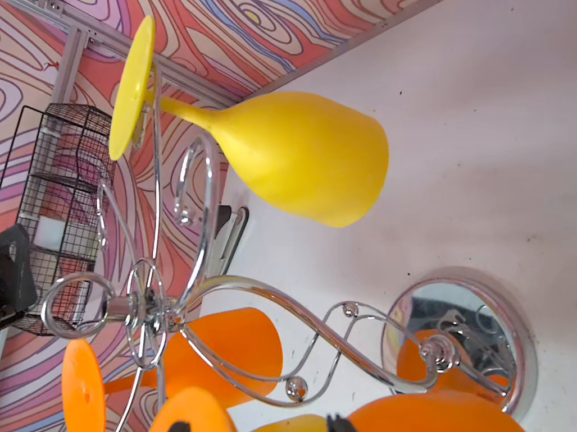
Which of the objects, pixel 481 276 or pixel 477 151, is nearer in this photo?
pixel 481 276

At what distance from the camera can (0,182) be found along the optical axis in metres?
0.649

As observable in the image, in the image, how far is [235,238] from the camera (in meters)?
0.769

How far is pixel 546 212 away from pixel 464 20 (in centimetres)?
25.4

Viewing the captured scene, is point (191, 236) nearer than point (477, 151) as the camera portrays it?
No

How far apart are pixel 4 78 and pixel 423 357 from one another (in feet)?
2.655

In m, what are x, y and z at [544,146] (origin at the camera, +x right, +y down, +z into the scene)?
(0.239, -0.061, 0.385)

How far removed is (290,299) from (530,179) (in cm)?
26.5

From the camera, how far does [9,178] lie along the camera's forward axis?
0.659 meters

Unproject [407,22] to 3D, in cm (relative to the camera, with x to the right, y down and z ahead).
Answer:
(16.4, -25.8, 56.4)

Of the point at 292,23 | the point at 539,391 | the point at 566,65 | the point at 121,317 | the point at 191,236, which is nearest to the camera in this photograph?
the point at 121,317

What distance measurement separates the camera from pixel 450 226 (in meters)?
0.434

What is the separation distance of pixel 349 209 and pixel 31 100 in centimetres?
71.5

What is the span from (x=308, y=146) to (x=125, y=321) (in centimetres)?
13.9

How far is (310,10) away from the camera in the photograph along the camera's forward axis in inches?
25.21

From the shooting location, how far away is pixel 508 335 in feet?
1.158

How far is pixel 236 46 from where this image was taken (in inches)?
30.05

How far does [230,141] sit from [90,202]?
2.021 feet

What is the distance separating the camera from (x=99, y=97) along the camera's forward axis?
76.7 cm

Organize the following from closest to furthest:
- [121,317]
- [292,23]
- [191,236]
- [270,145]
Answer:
[121,317] < [270,145] < [292,23] < [191,236]

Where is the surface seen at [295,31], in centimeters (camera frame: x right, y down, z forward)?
(0.7, -31.0, 69.2)

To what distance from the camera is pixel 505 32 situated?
0.447 m

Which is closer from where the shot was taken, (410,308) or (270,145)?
(270,145)
